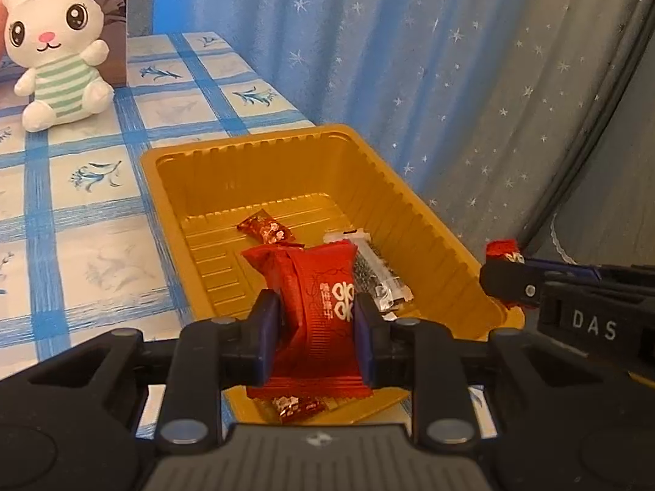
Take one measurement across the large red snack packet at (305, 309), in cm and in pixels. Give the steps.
Physical size ≈ 5.1 cm
Edges: (303, 250), (309, 397)
Size in the image = √((309 - 303)² + (397 - 250)²) = 147 px
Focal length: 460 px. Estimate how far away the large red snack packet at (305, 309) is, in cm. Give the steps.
Depth = focal length · physical size / size in the image = 460 · 5.1 / 147 = 16.0 cm
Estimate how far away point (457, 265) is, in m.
0.352
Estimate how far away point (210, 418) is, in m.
0.063
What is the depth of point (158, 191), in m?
0.344
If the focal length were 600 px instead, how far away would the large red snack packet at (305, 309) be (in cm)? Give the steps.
Depth = focal length · physical size / size in the image = 600 · 5.1 / 147 = 20.8 cm
